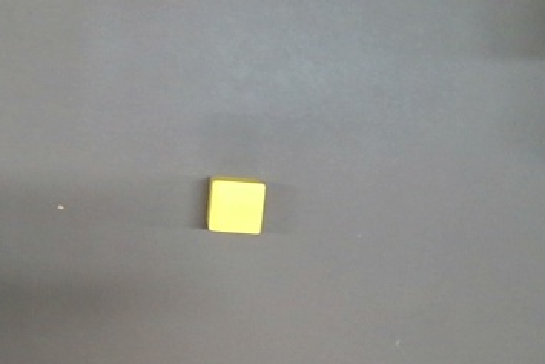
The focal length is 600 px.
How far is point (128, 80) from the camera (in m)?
0.585
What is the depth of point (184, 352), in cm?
64.9
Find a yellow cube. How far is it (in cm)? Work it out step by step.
Location: (237, 200)
Endpoints: (209, 203), (263, 207)
Size in pixels = √((263 - 209)² + (207 - 203)²) = 54 px
Physical size ≈ 5.1 cm
Distance from the camera = focal length × physical size / size in pixels = 600 × 5.1 / 54 = 56.7 cm
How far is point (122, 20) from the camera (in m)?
0.572
